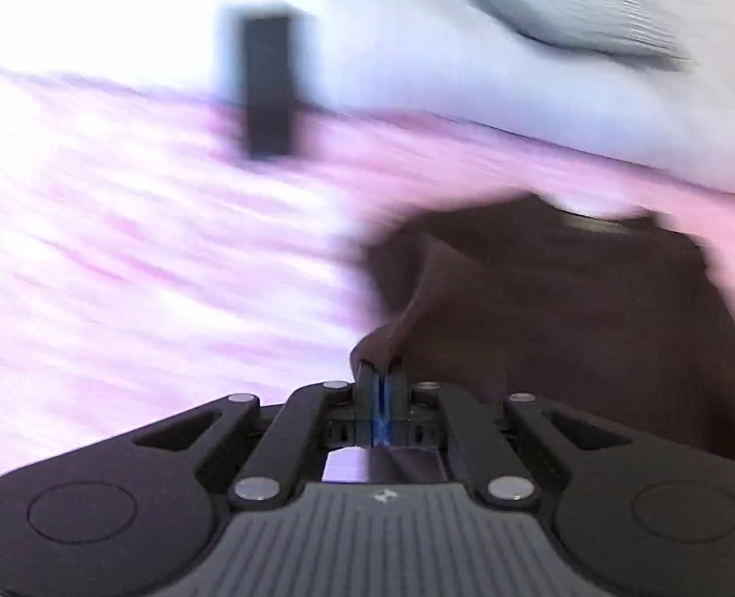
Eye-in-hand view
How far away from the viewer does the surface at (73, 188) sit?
34.0 centimeters
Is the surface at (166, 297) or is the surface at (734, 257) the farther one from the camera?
the surface at (734, 257)
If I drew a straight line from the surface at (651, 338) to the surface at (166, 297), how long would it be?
41.0 centimeters
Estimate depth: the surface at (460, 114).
42.2 centimeters
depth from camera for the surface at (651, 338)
33.4 centimeters
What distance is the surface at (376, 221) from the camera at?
36.5 centimeters
